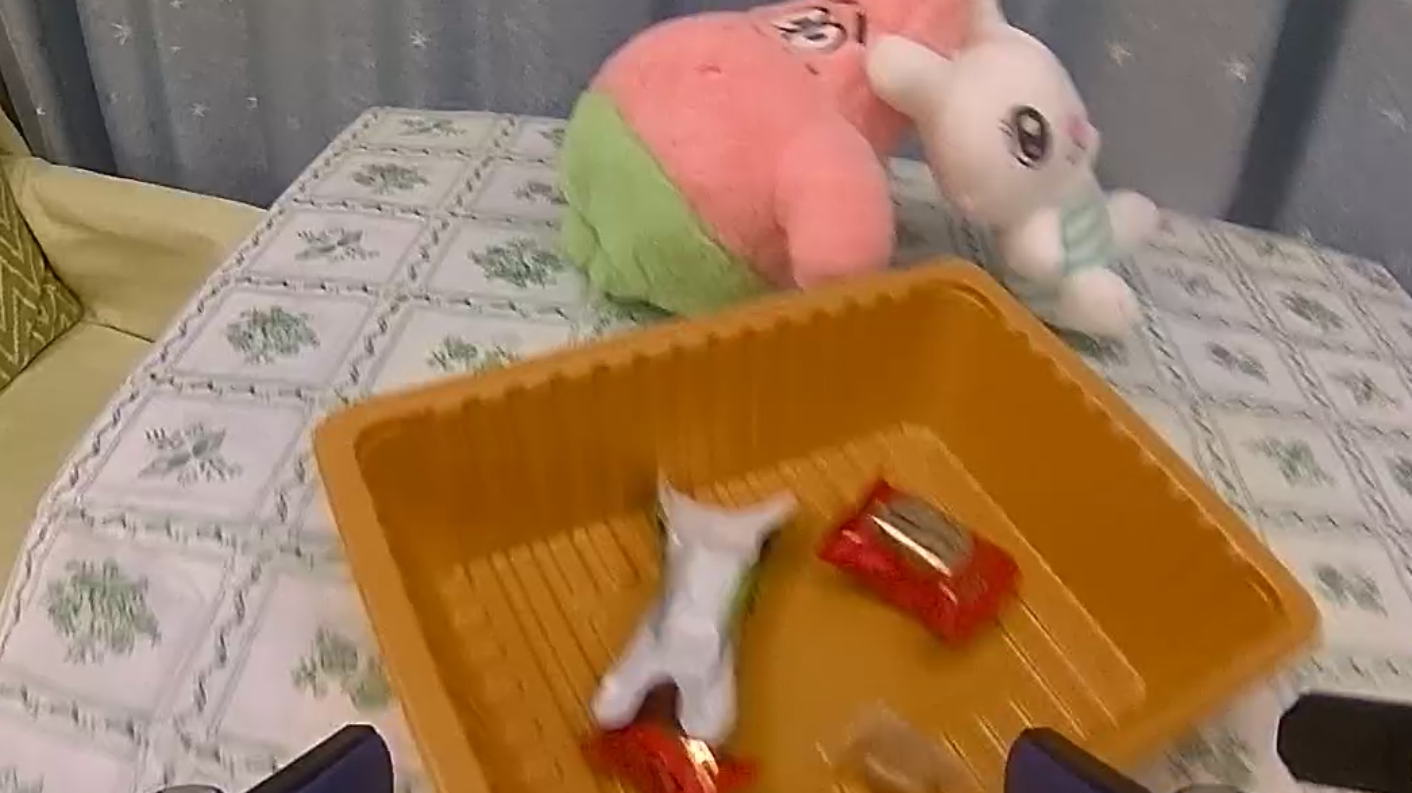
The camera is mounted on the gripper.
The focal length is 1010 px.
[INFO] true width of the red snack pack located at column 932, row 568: 36 mm
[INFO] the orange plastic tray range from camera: 347 mm
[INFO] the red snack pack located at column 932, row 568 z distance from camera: 336 mm
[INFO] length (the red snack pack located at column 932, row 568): 62 mm
